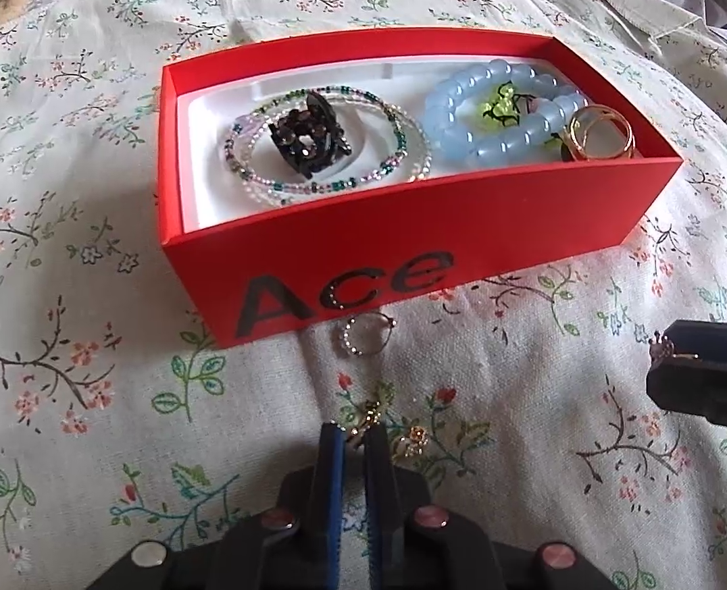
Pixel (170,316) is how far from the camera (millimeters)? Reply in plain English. 137 mm, roughly.
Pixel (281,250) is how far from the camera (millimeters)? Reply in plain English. 99 mm, roughly.
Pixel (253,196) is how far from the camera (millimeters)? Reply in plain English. 118 mm, roughly.
